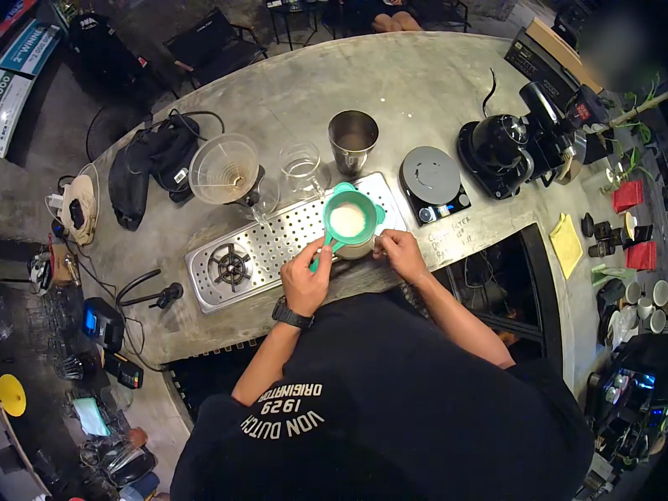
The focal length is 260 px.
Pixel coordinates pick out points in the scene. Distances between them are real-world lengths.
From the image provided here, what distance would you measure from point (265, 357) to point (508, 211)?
67.3 cm

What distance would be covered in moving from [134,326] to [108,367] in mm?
249

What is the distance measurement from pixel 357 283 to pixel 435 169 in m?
0.319

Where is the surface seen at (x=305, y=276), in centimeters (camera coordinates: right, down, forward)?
(-4.3, 3.9, 38.0)

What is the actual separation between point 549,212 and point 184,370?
1275 mm

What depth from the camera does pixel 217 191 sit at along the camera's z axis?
16.33 inches

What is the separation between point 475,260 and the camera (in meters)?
1.315

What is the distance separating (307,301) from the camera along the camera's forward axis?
0.386 m

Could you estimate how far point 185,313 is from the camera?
0.562 m

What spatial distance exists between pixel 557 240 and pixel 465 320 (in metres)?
0.521

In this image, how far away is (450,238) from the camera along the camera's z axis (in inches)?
22.29

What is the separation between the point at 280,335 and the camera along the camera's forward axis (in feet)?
1.255

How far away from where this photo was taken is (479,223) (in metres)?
0.568

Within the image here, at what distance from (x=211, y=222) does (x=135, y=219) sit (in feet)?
0.850

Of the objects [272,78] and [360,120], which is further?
[272,78]

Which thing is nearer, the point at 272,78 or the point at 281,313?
the point at 281,313

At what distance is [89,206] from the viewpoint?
0.568 meters

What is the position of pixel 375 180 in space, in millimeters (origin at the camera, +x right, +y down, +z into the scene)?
(98, -163, 579)

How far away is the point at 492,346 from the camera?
354 mm

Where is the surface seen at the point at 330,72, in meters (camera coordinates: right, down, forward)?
(-0.001, -0.515, 0.615)
